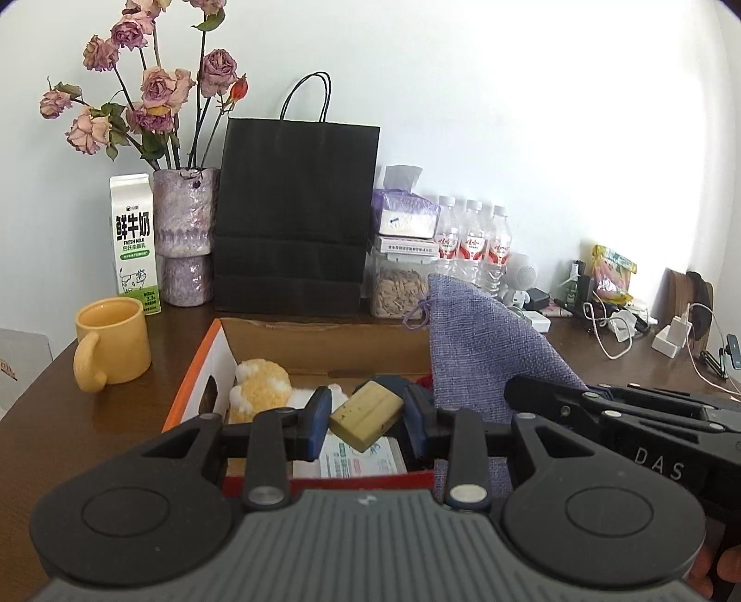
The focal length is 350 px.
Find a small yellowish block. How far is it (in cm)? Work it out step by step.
Location: (366, 416)
Endpoints: (348, 398), (385, 432)
Size in pixels = √((385 - 348)² + (432 - 398)²) = 50 px
Real size ≈ 2.1 cm
Distance from the camera = focal length × real size / size in pixels = 350 × 2.1 / 50 = 14.7 cm
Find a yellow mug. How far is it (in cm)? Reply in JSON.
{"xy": [113, 341], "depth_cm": 30.9}
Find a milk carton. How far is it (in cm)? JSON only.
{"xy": [134, 244], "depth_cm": 45.0}
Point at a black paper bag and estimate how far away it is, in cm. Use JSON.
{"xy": [291, 213], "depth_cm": 53.5}
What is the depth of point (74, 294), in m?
0.59
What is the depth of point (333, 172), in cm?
51.9
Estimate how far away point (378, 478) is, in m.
0.19
